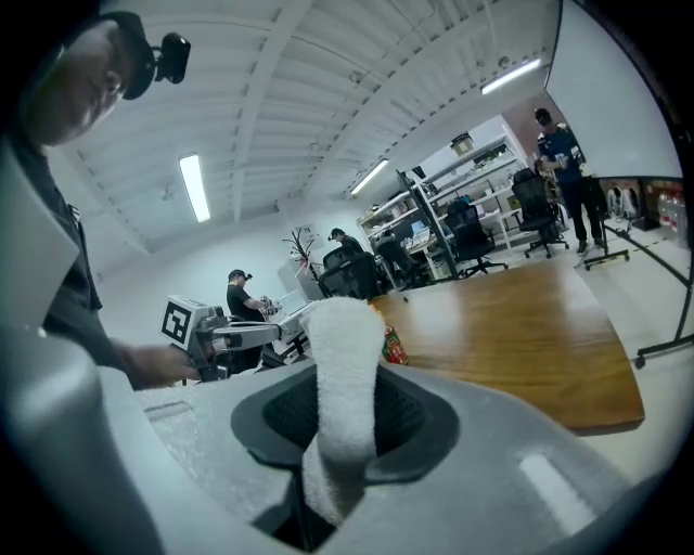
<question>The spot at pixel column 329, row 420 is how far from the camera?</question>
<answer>81 mm</answer>
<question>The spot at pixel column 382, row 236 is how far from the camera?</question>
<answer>2569 mm</answer>
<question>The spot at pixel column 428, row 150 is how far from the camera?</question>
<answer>2962 mm</answer>
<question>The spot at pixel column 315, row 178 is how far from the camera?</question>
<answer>2871 mm</answer>
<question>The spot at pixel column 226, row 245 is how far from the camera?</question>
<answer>2475 mm</answer>
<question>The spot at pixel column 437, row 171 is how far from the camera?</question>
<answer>2623 mm</answer>
